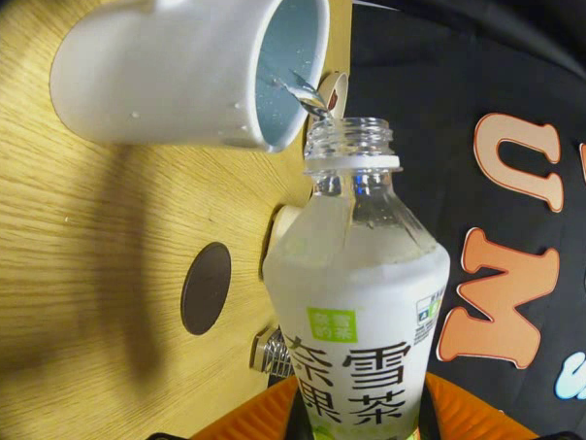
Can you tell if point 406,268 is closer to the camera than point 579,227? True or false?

true

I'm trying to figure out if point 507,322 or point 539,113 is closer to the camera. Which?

point 507,322

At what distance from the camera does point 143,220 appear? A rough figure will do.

20 centimeters

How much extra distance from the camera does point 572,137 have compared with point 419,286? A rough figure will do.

58 centimeters

